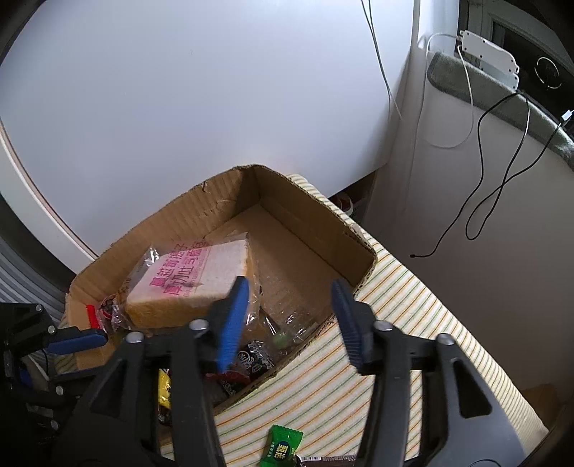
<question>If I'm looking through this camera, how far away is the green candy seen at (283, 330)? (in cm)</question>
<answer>Around 17.4 cm</answer>
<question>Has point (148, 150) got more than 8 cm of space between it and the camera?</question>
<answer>Yes</answer>
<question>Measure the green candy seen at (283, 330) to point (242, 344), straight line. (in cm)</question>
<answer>Around 3.7 cm</answer>
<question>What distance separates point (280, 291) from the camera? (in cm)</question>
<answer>Around 19.6 cm</answer>
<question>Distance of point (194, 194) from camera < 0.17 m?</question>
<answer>No</answer>
